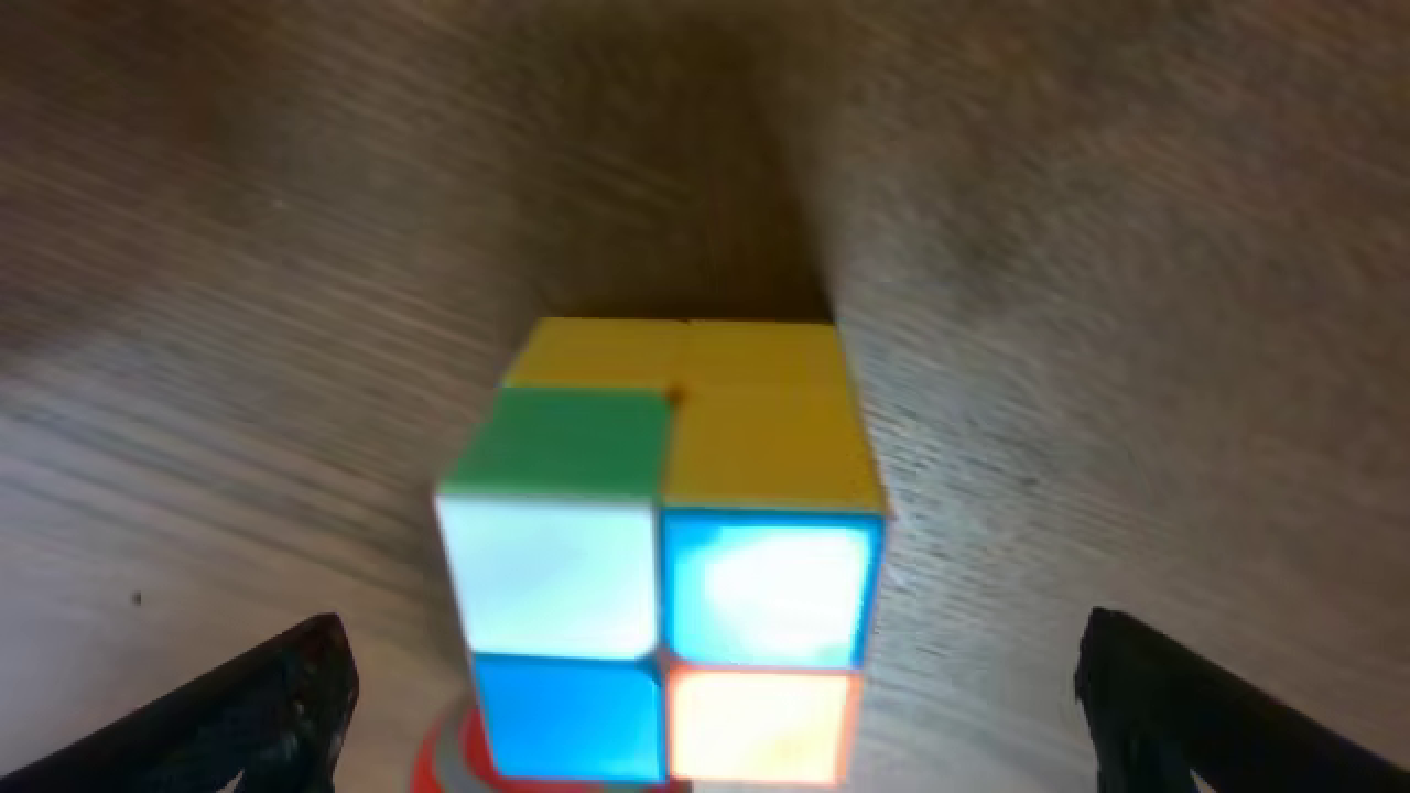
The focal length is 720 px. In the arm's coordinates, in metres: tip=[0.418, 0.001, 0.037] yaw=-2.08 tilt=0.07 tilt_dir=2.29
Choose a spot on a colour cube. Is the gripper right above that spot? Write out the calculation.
Colour cube: at (664, 509)
Where the gripper would land: (697, 656)
Offset right in the picture ~ -0.003 m
Offset up in the picture ~ 0.028 m
Picture right, in the arm's axes = (cos(yaw), sin(yaw)) = (cos(-2.08), sin(-2.08)) = (-0.487, -0.873)
Picture up, in the arm's axes = (-sin(yaw), cos(yaw)) = (0.873, -0.487)
Move = offset right * picture right + offset up * picture up = -0.003 * (-0.487, -0.873) + 0.028 * (0.873, -0.487) = (0.026, -0.011) m
Goal = tip + move = (0.418, 0.001) + (0.026, -0.011) = (0.444, -0.010) m
Length of the move = sqrt(0.026**2 + (-0.011)**2) = 0.028 m
Lined up (within 0.02 m)? 0.028 >= 0.02, so no
